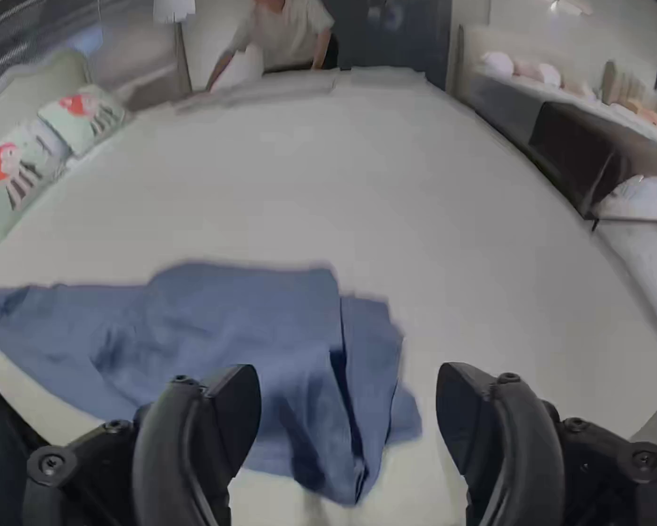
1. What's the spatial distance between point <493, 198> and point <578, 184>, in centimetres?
120.6 cm
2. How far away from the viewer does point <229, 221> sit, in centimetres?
32.3 cm
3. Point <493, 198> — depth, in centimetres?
32.3 cm
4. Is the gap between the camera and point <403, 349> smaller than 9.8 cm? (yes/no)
No
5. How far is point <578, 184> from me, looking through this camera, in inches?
35.5 in
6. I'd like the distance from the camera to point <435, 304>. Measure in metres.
0.225 m
